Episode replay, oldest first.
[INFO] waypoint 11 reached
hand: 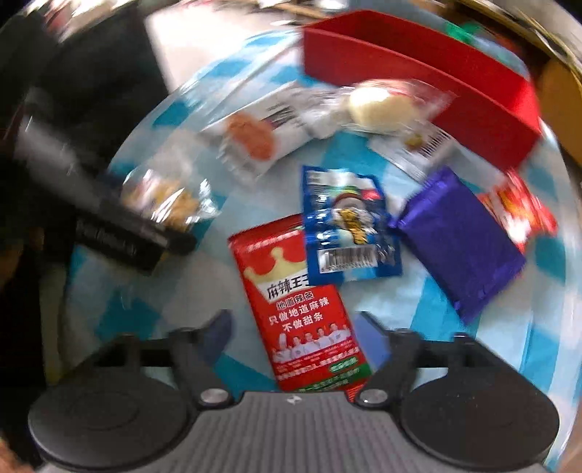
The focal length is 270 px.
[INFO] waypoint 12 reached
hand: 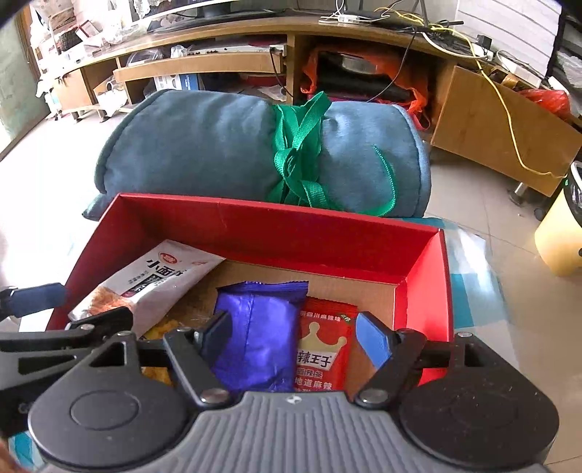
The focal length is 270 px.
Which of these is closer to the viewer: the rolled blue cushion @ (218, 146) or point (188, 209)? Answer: point (188, 209)
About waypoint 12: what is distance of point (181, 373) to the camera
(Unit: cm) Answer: approximately 6.4 cm
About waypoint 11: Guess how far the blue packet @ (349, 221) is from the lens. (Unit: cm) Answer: approximately 18.9 cm
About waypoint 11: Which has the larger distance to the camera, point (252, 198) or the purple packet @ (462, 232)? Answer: point (252, 198)
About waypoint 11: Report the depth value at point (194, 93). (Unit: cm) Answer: approximately 29.9 cm
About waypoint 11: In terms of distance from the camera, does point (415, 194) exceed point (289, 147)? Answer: no
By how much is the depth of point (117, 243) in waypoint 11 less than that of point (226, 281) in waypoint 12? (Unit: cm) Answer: 11.4 cm
